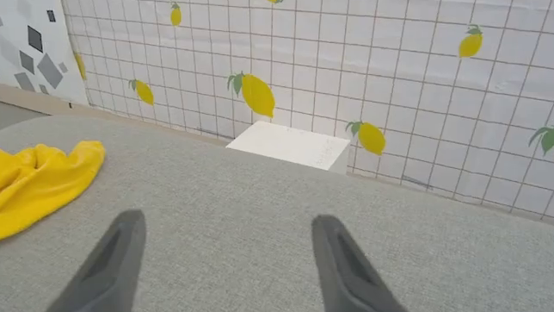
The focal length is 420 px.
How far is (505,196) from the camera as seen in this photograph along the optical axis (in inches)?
33.04

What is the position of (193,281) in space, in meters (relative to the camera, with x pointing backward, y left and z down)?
(-0.251, 0.050, 0.077)

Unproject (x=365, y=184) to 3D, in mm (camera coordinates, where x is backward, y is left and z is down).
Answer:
(-377, -74, 25)

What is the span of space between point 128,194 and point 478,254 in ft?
0.846

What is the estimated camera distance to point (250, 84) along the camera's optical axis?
0.963m

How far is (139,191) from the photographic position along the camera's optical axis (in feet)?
1.116

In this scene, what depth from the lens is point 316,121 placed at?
0.934 metres

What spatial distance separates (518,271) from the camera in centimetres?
28.1

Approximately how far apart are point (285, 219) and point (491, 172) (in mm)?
640

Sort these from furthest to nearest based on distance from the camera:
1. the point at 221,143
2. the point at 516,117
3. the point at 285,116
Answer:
1. the point at 221,143
2. the point at 285,116
3. the point at 516,117

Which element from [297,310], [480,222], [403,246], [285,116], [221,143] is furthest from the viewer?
[221,143]

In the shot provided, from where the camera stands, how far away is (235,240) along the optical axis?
288 millimetres

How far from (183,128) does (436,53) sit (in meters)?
0.618

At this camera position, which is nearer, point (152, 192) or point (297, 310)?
point (297, 310)

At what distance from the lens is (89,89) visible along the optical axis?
1206mm

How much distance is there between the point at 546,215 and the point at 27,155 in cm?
84.9

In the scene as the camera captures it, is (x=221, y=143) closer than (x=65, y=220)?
No

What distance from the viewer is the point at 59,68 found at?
3.993ft

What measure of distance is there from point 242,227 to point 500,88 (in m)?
0.623

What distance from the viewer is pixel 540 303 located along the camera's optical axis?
0.256m

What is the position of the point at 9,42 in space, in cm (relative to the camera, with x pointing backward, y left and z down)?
(-126.7, 85.2, -36.8)

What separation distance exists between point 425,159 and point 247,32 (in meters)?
0.440

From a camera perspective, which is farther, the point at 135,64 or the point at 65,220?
the point at 135,64
